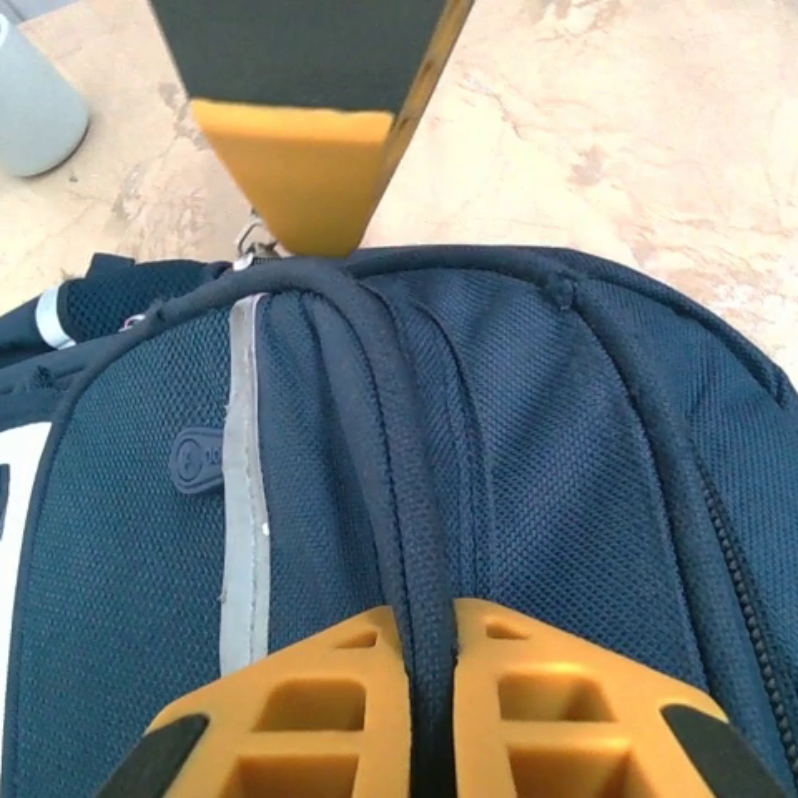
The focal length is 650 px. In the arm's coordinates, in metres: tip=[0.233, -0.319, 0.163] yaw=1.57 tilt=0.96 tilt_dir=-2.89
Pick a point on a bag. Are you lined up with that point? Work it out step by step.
Bag: at (318, 441)
Spot straight below the gripper: (429, 631)
Offset right in the image ≈ -0.027 m
Offset up in the image ≈ 0.037 m
Image right, in the arm's axes = (cos(yaw), sin(yaw)) = (cos(1.57), sin(1.57)) = (0.001, 1.000)
Image up, in the arm's axes = (-sin(yaw), cos(yaw)) = (-1.000, 0.001)
Move = offset right · image right + offset up · image up = -0.027 · (0.001, 1.000) + 0.037 · (-1.000, 0.001) = (-0.037, -0.027) m
New position = tip + move = (0.233, -0.319) + (-0.037, -0.027) = (0.196, -0.346) m
Distance to move = √((-0.037)² + (-0.027)²) = 0.046 m
Lined up (within 0.02 m)? 0.046 ≥ 0.02, so no
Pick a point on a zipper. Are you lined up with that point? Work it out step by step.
Zipper: at (714, 502)
Spot straight below the gripper: (429, 631)
Offset right in the image ≈ 0.043 m
Offset up in the image ≈ 0.022 m
Image right, in the arm's axes = (cos(yaw), sin(yaw)) = (cos(1.57), sin(1.57)) = (0.001, 1.000)
Image up, in the arm's axes = (-sin(yaw), cos(yaw)) = (-1.000, 0.001)
Move = offset right · image right + offset up · image up = 0.043 · (0.001, 1.000) + 0.022 · (-1.000, 0.001) = (-0.022, 0.043) m
New position = tip + move = (0.233, -0.319) + (-0.022, 0.043) = (0.211, -0.276) m
Distance to move = √((-0.022)² + 0.043²) = 0.048 m
Lined up (within 0.02 m)? 0.048 ≥ 0.02, so no
